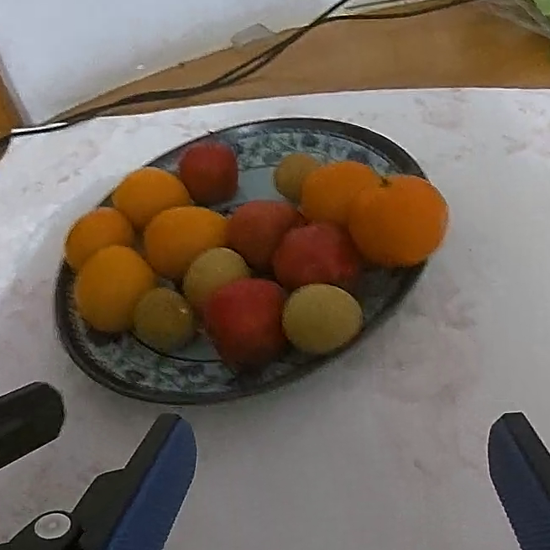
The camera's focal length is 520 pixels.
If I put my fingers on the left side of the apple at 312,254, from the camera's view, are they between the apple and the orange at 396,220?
no

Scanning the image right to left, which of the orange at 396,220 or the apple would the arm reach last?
the apple

